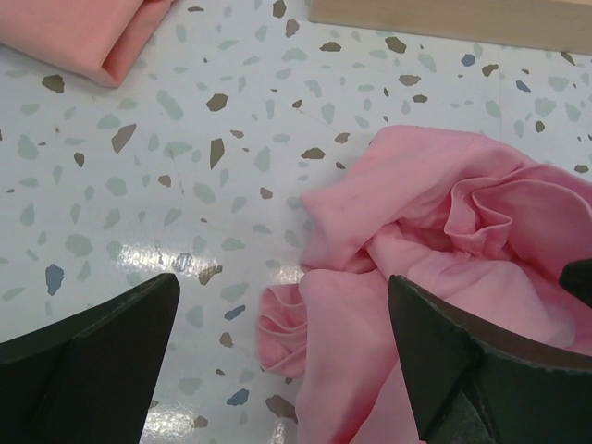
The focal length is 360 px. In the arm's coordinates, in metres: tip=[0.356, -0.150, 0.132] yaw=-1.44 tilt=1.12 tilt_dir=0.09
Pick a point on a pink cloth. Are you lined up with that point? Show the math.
Pink cloth: pixel (449, 210)
Spot straight below the gripper: (275, 302)
Offset right in the picture ≈ 0.105 m
Offset up in the picture ≈ 0.052 m
Picture right, in the arm's axes = (cos(yaw), sin(yaw)) = (cos(-1.44), sin(-1.44)) = (0.130, -0.991)
Picture up, in the arm's axes = (-sin(yaw), cos(yaw)) = (0.991, 0.130)
Move = offset right × picture right + offset up × picture up = 0.105 × (0.130, -0.991) + 0.052 × (0.991, 0.130) = (0.065, -0.097) m
New position = tip + move = (0.356, -0.150) + (0.065, -0.097) = (0.421, -0.247) m
Distance to move = √(0.065² + (-0.097)²) = 0.117 m
Lined up (within 0.02 m)? 0.117 ≥ 0.02, so no
